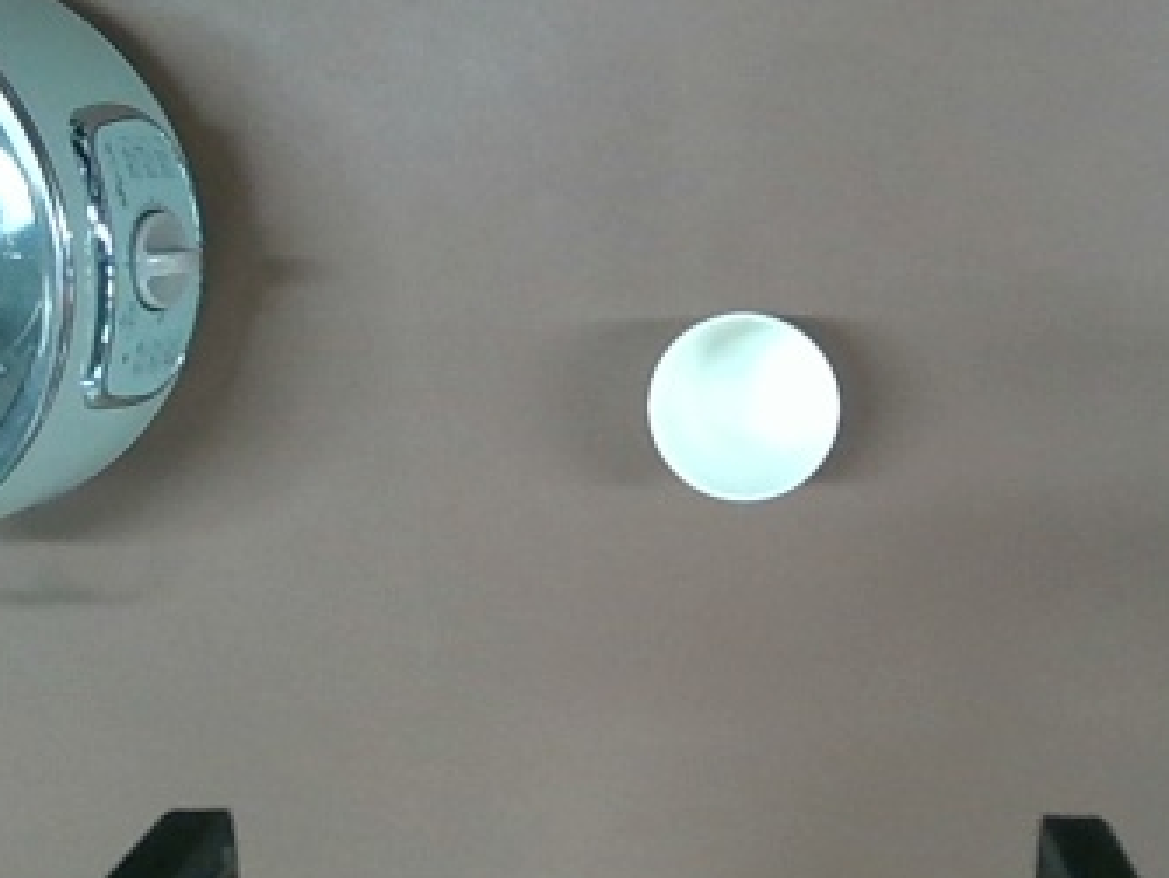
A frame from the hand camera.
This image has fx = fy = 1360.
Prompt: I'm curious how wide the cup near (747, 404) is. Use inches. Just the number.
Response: 3.0

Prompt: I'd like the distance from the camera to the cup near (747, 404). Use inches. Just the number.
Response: 21.5

